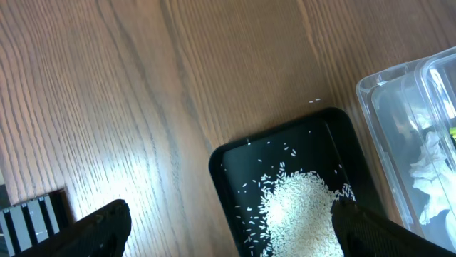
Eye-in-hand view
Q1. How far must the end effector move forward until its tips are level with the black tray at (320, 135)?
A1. around 215 mm

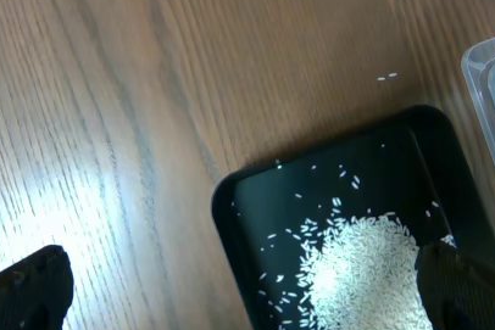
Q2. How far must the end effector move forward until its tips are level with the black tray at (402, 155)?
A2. around 207 mm

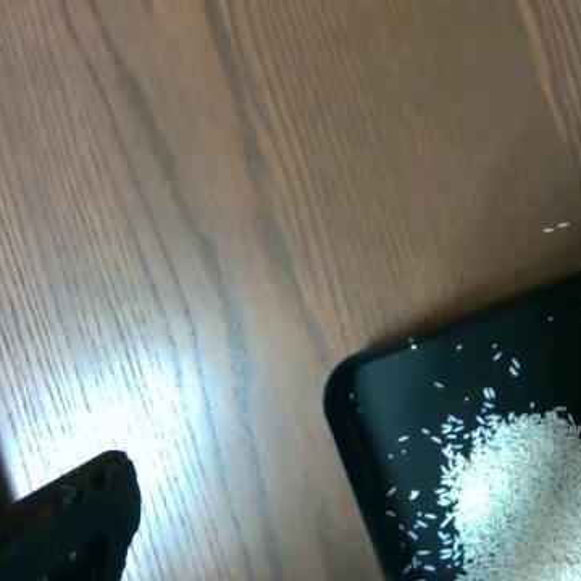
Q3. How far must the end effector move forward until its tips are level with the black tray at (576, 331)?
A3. around 207 mm

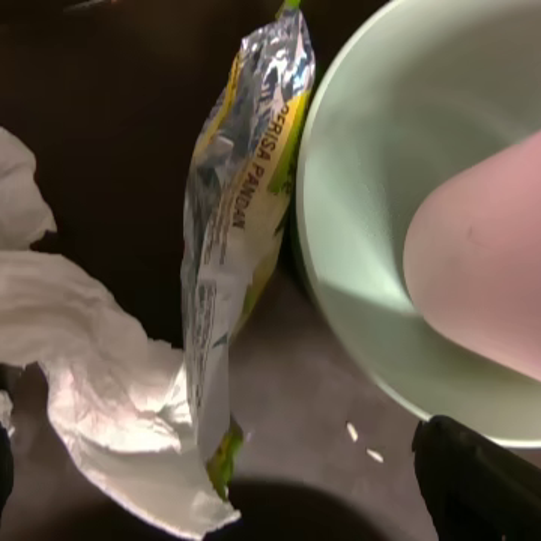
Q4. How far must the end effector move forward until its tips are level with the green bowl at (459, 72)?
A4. around 93 mm

